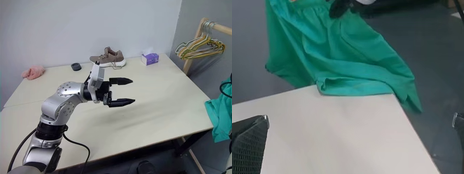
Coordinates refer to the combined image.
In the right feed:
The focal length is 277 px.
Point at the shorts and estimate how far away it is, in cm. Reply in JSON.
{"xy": [325, 48], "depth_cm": 59.1}
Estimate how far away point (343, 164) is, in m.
0.401
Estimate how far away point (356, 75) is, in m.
0.566
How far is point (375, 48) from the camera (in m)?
0.551
